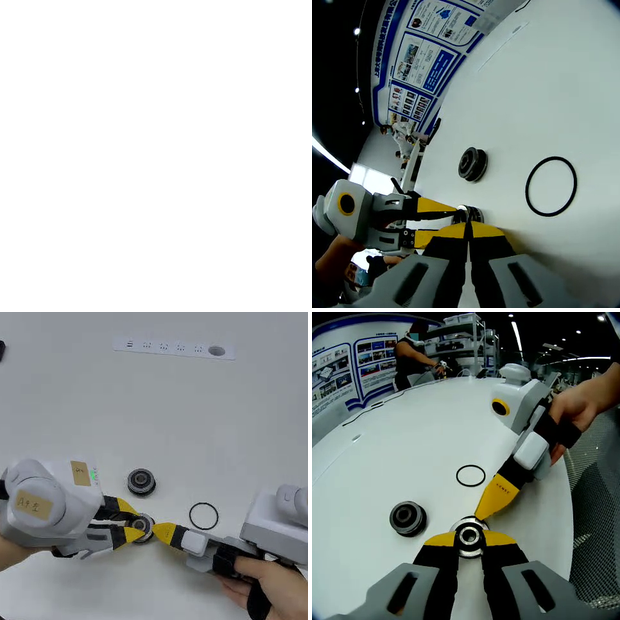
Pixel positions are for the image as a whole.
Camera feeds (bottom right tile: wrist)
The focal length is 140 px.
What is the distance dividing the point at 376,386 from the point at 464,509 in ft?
8.491

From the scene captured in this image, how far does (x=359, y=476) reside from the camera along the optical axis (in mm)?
214

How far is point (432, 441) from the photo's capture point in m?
0.282

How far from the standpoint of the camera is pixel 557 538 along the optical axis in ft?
0.389

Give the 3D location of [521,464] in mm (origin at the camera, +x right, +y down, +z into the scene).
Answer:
(49, -1, 113)

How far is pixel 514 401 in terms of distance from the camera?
13.9 centimetres

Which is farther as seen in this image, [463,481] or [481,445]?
[481,445]

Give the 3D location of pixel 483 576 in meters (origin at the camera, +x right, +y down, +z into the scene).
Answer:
(0.017, 0.108, 0.100)

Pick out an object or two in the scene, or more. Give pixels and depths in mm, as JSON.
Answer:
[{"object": "metal wheel", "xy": [469, 534], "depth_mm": 128}, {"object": "white worktop", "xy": [387, 441], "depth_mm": 305}]

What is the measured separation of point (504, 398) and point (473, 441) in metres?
0.135

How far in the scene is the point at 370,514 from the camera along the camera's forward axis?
0.155 m

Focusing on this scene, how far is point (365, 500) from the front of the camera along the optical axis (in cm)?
17.2

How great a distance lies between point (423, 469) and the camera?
21.9 cm

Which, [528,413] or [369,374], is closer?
[528,413]

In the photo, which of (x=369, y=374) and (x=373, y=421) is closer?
(x=373, y=421)

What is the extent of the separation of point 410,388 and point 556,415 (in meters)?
1.309

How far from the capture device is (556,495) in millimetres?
164

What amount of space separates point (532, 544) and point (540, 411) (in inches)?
5.62
